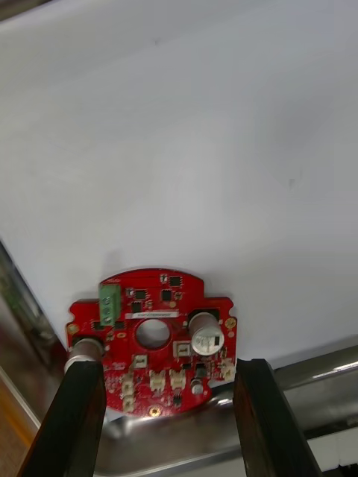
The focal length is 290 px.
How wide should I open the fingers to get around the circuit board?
I'd say 9.1 centimeters.
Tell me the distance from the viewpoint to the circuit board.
15.3 centimeters, roughly.
